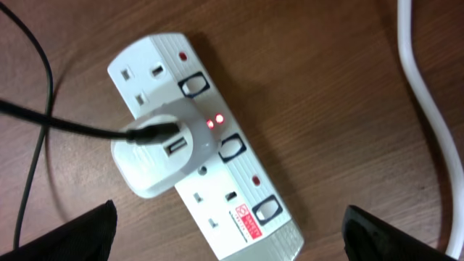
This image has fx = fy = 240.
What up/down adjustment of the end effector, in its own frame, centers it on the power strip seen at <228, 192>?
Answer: Down by 43 mm.
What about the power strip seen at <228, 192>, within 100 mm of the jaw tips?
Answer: Yes.
